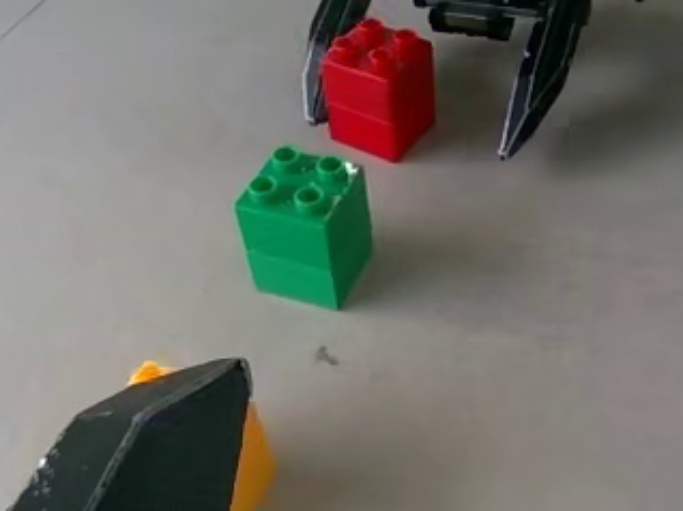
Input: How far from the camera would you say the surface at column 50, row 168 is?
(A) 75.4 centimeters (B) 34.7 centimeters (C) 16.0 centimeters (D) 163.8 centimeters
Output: B
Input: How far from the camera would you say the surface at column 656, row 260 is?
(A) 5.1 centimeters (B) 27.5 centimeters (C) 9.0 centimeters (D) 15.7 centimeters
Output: B
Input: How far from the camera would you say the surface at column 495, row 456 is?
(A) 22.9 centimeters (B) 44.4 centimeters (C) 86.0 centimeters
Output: A
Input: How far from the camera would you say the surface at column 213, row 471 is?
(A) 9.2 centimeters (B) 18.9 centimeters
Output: A
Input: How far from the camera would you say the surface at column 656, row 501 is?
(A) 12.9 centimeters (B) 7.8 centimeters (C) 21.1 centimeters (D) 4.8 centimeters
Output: C
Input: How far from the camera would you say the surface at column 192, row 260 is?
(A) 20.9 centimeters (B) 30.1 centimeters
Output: B
